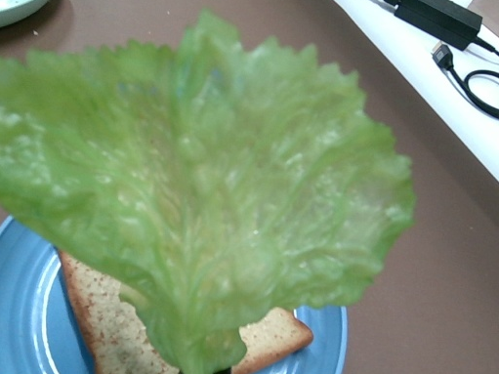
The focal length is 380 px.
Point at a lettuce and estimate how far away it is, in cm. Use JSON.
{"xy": [224, 178], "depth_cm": 12.2}
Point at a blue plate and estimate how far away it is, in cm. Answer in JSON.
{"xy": [28, 358], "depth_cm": 18.3}
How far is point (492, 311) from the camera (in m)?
0.29
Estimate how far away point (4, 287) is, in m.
0.19
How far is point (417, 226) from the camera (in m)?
0.32
